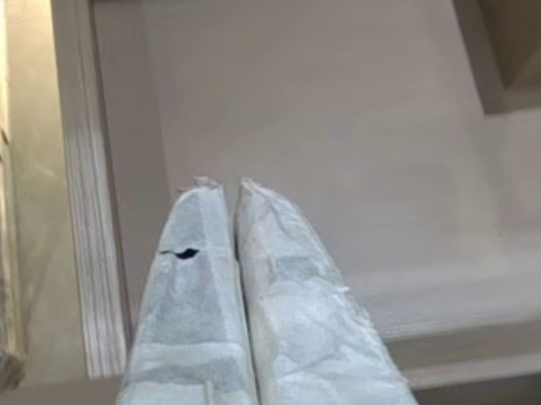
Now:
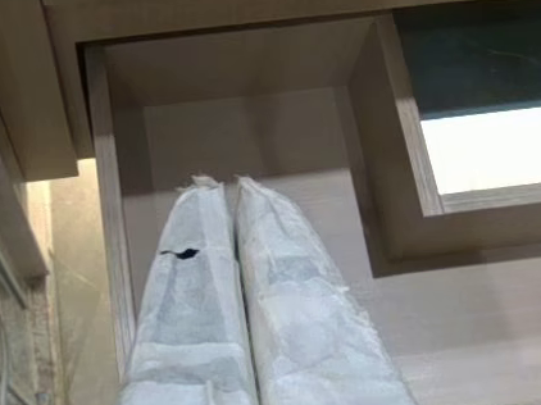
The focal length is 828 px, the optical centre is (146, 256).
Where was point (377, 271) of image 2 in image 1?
[489, 105]
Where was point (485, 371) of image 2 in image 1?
out of view
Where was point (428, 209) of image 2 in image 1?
out of view
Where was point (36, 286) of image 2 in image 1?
out of view
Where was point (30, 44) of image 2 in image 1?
out of view
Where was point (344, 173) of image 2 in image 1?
out of view
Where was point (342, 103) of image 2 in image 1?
out of view
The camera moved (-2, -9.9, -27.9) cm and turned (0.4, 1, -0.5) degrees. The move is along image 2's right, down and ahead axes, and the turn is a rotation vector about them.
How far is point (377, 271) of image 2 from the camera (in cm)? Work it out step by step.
In image 1: (489, 105)
Lens distortion: small
With the camera's turn undone = (489, 105) rotated by (-0.4, -1, 0.5) degrees = (473, 115)
Disparity in y = 115 - 271 = -156 px
Pixels from centre = 115 - 256 = -141 px
Depth = (focal length × move down - pixels from centre × move ahead) / disparity = (828 × (-9.9) - (-141) × (-27.9)) / (-156) = (-8197.2 - 3933.9) / (-156) = -12131.1 / (-156) = 77.8 cm
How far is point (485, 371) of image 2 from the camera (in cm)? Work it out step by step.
In image 1: out of view, so can't triangulate
Depth by eye ≈ 75.0 cm
